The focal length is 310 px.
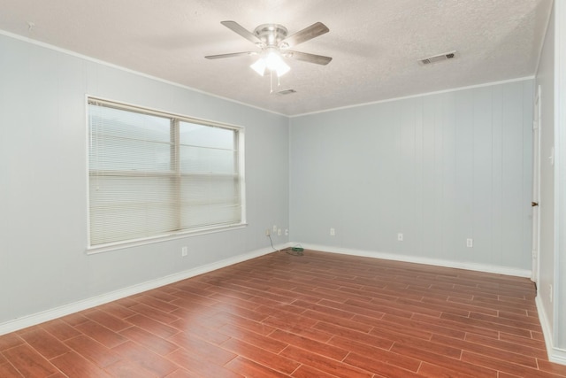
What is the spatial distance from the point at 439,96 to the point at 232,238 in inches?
143

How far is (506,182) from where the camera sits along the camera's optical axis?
3.98 metres

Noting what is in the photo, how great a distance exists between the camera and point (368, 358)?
2119mm

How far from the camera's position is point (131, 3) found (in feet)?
7.16

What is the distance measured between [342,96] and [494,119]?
2.01 m

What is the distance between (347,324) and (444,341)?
0.74 meters

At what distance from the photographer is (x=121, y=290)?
3314mm

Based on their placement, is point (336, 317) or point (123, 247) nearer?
point (336, 317)

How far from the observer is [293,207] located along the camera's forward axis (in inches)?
231

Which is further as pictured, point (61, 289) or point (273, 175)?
point (273, 175)

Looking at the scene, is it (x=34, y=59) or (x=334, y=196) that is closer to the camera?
(x=34, y=59)

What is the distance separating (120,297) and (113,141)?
5.45 feet

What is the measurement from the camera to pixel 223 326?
2648 mm

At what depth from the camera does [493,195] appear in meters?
4.07

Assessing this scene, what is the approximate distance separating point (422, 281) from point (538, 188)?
1.61m

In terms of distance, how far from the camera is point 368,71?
3.54m

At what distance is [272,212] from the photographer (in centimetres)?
549

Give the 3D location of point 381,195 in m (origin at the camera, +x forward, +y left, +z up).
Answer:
(4.93, -1.57, -0.10)

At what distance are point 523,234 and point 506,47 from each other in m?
2.31

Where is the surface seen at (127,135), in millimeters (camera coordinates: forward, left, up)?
(3459, 1731, 602)

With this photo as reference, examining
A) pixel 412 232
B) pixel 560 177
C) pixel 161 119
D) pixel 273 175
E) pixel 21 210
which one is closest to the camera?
pixel 560 177

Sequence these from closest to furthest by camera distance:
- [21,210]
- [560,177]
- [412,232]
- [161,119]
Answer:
[560,177]
[21,210]
[161,119]
[412,232]

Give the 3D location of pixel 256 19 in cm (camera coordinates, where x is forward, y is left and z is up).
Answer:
(240, 20, 131)
